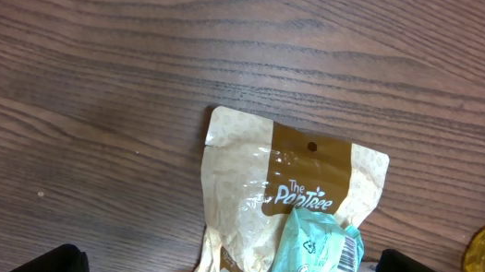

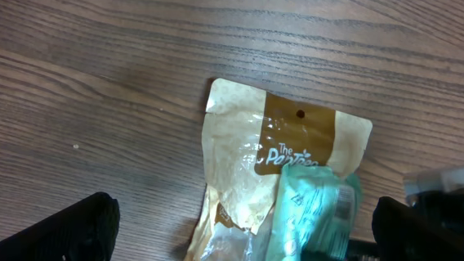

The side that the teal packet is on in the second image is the right.
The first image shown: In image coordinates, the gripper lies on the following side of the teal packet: left.
